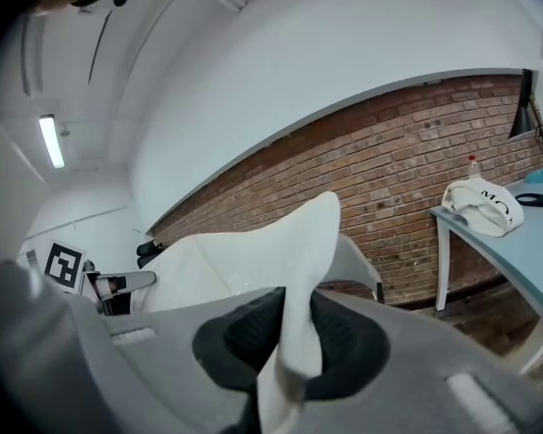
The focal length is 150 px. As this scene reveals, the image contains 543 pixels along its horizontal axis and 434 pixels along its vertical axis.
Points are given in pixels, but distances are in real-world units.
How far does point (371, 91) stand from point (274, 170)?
0.735 metres

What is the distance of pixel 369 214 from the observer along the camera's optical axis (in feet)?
2.477

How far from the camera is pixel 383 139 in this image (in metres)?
0.614

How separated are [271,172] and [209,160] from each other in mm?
508

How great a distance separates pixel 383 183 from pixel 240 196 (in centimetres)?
103.0

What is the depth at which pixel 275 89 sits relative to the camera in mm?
680

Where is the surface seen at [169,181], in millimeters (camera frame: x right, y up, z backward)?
(-1139, 392, -1502)

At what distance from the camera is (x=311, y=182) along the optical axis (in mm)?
895

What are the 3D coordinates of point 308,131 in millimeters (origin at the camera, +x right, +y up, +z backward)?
(215, 528, -816)

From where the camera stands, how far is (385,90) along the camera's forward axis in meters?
0.475

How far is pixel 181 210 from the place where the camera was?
1.864 metres

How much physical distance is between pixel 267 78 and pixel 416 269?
4.850 feet

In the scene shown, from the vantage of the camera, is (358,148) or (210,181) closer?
(358,148)

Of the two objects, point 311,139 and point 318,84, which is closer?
point 318,84

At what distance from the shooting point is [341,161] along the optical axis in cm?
76.5

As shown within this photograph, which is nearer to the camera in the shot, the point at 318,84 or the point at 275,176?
the point at 318,84

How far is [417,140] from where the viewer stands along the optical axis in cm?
51.2
